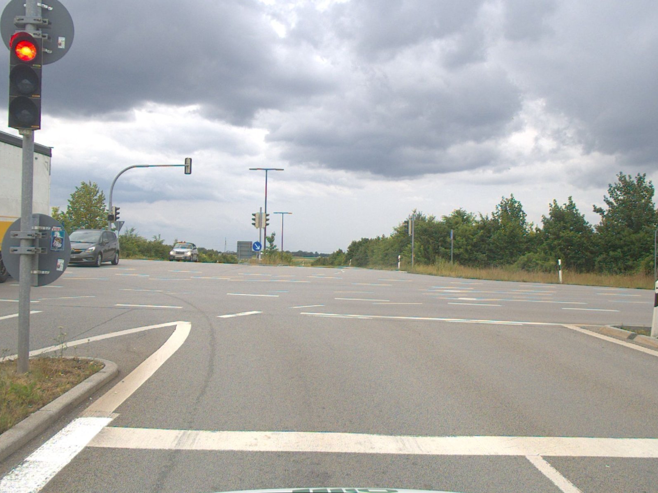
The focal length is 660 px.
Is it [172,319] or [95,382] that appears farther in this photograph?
[172,319]

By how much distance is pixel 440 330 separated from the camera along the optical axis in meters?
12.1

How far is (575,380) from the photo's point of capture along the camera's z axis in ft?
25.6

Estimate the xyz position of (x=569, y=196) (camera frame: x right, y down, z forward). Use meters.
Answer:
(16.09, -3.17, 44.86)

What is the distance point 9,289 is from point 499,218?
3663 centimetres

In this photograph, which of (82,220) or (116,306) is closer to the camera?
(116,306)

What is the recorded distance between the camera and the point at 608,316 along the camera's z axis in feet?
51.3

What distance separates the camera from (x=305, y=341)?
1024 cm

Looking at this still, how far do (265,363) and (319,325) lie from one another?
13.0 ft

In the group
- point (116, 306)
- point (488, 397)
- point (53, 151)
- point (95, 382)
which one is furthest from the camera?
point (53, 151)

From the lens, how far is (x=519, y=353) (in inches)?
385

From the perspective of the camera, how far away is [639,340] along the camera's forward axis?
11.5 metres

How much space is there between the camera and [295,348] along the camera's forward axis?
9.54 m

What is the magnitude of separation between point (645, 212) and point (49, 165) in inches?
1426

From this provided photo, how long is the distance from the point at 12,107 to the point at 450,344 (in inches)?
279

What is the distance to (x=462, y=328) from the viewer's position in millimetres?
12384

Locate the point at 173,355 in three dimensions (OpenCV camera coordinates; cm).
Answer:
(-205, 136, 870)

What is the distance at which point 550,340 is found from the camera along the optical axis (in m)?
11.2

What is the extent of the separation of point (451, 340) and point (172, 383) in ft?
17.4

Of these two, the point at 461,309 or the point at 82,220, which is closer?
the point at 461,309

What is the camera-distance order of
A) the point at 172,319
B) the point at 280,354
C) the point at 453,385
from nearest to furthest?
1. the point at 453,385
2. the point at 280,354
3. the point at 172,319

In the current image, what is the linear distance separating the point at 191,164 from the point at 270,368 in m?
37.5

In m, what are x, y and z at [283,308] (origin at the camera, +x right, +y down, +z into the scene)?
(-1.02, 1.32, 14.73)
